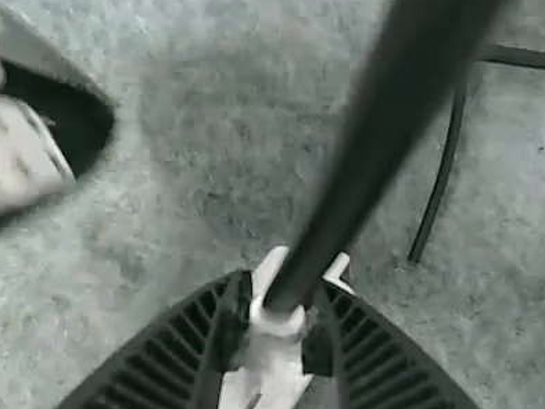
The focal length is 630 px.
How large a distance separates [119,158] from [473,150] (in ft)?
0.417

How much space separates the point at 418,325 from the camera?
19.2cm

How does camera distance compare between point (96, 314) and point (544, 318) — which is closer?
point (544, 318)

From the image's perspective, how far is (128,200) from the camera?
233 mm

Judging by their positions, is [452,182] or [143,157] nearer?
[452,182]

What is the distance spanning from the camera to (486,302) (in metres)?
0.187

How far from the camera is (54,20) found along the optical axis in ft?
0.839

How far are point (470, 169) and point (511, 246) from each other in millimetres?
26

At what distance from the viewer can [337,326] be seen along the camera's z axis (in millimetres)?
116

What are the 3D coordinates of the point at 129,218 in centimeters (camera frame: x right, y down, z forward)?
(-5.2, 0.5, 23.1)

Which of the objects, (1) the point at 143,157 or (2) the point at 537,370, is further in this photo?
(1) the point at 143,157

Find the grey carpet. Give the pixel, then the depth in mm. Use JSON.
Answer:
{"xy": [210, 111], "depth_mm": 230}

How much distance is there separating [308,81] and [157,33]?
0.212 ft

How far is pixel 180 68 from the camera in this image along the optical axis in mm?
236

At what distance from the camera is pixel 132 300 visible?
0.730ft

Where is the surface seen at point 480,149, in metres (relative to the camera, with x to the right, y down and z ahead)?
(0.065, -0.017, 0.195)

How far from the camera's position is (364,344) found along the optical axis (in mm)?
109

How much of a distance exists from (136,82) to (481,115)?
5.01 inches

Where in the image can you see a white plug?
[266,379]
